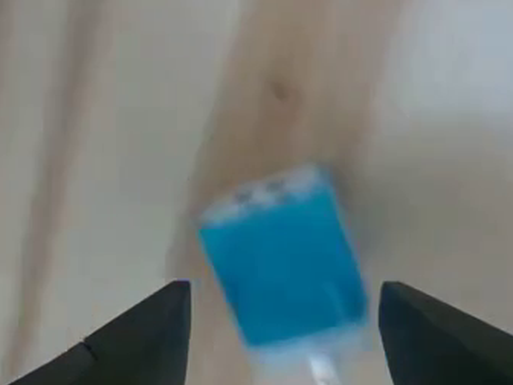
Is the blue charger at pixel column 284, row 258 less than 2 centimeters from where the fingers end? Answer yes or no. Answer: Yes.
